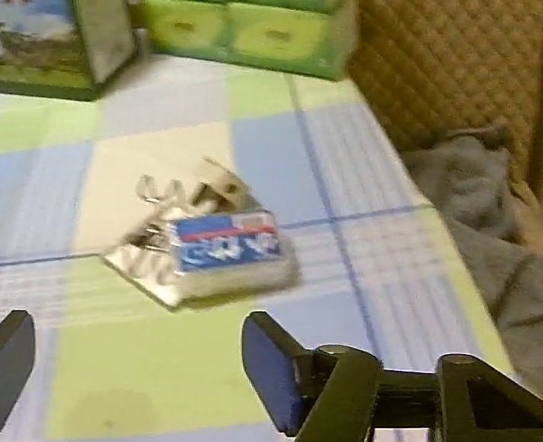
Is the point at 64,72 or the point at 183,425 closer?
the point at 183,425

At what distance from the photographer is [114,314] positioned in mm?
413

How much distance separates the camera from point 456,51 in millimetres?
830

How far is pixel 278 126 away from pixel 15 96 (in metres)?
0.353

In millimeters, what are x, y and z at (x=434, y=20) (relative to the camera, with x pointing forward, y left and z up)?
(796, -254, 289)

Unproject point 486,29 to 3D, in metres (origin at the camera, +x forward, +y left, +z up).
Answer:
(0.812, -0.347, 0.283)

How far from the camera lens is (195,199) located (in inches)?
19.29

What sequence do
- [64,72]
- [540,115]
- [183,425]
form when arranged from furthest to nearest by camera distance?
[540,115] > [64,72] > [183,425]

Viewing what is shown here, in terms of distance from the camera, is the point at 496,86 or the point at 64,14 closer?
the point at 64,14

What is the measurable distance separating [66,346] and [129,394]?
0.067 metres

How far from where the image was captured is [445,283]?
0.419 metres

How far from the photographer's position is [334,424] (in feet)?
0.248

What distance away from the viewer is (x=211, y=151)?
0.557 m

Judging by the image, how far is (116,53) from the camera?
667 millimetres

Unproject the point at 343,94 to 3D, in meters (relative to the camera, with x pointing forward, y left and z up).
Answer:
(0.625, -0.083, 0.138)

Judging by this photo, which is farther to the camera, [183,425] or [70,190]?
[70,190]

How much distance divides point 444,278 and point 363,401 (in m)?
0.360

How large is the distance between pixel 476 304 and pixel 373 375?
34.0 centimetres

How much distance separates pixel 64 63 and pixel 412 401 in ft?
2.053

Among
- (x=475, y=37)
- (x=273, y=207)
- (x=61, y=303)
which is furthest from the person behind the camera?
(x=475, y=37)

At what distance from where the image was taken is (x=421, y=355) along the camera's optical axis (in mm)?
372

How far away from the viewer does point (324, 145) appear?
555 millimetres

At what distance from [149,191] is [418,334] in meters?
0.274
